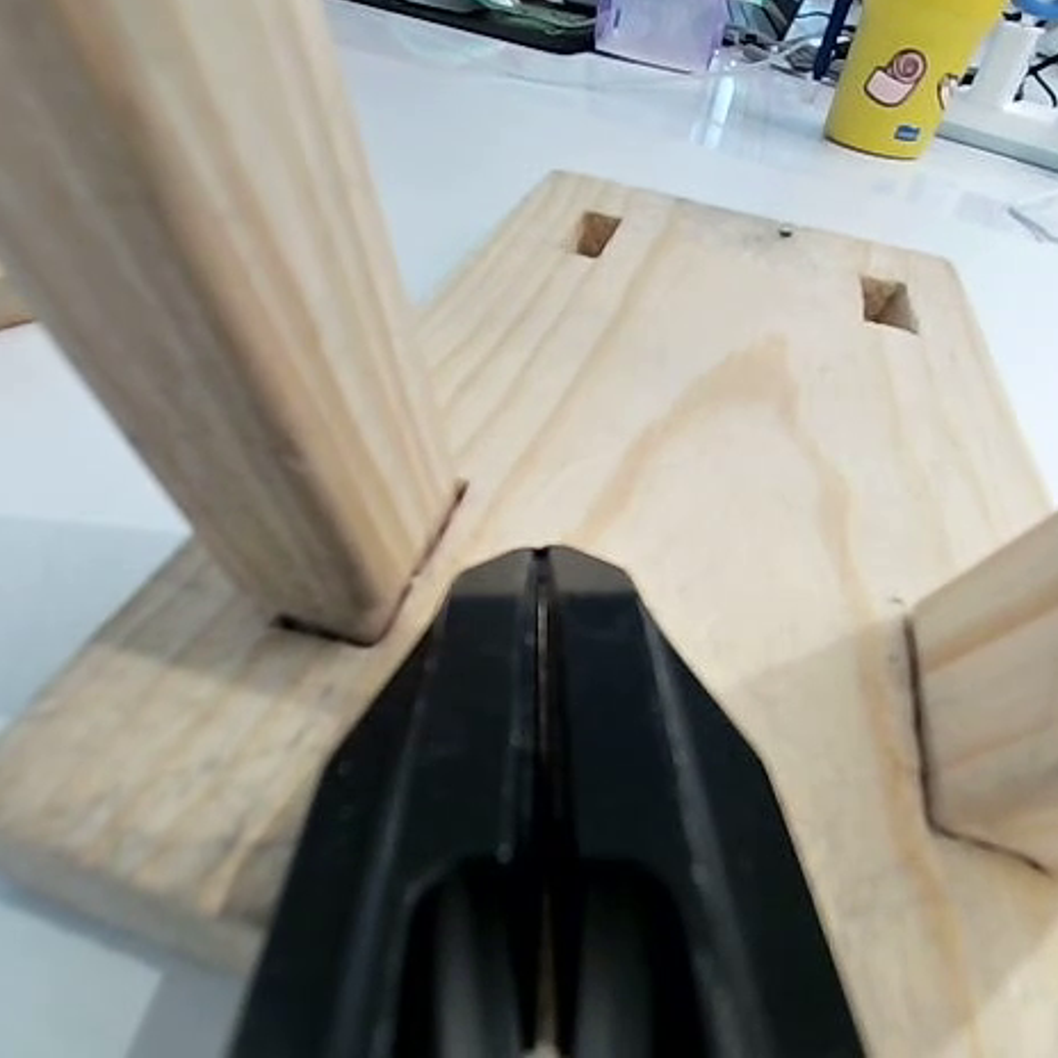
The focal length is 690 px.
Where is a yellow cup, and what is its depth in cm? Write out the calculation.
Position in the image: (929, 14)
Opposite edges: (856, 35), (966, 65)
Span in pixels = √((966 - 856)² + (65 - 35)²) = 114 px
Physical span ≈ 6.6 cm
Depth = focal length · physical span / span in pixels = 690 · 6.6 / 114 = 39.9 cm
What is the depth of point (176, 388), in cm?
6.7
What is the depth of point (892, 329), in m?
0.177
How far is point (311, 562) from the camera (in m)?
0.084
